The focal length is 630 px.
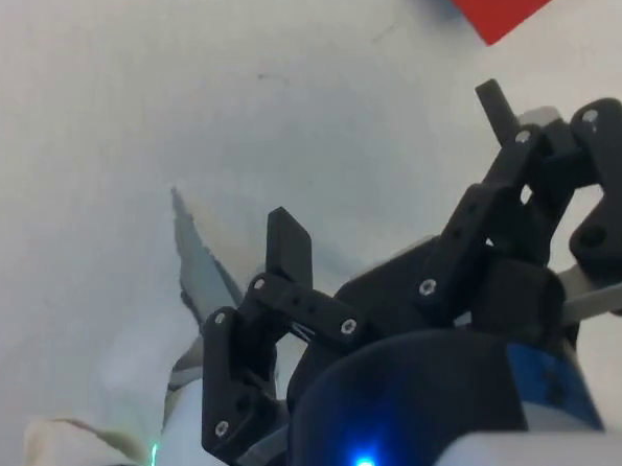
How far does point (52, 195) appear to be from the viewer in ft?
1.39

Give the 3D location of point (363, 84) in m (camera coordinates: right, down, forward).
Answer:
(0.031, -0.087, 0.375)

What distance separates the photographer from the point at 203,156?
0.41 metres

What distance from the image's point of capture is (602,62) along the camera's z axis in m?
0.37

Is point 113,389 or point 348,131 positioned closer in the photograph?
point 348,131

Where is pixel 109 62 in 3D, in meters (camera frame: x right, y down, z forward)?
(-0.114, -0.096, 0.364)

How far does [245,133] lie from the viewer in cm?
39.5

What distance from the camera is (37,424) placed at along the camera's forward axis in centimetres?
59.6

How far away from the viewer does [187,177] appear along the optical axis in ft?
1.36

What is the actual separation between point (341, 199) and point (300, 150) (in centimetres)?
4.7

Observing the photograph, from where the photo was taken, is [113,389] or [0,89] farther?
[113,389]

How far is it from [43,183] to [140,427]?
26.9cm

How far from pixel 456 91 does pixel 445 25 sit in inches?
1.63

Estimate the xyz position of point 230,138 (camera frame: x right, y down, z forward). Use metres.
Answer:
(-0.050, -0.059, 0.397)

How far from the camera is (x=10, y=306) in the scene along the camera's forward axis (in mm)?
493

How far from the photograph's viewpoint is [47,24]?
0.35 metres

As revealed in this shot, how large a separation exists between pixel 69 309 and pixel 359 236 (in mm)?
234

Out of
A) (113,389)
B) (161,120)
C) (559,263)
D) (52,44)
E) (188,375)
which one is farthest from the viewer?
(113,389)

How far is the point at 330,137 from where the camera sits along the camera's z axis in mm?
398

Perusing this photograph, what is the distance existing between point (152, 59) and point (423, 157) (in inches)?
6.90

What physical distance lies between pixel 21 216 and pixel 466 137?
0.984 ft

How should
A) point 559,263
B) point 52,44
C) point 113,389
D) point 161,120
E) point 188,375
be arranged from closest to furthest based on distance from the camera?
point 52,44 → point 161,120 → point 559,263 → point 188,375 → point 113,389

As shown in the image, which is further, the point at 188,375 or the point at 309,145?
the point at 188,375
